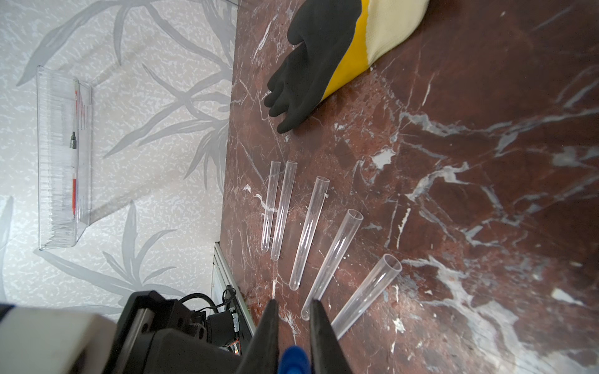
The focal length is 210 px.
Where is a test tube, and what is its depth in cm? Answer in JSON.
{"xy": [292, 165], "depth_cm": 29.5}
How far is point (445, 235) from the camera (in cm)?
13.8
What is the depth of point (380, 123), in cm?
18.2
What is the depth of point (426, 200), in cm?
14.9
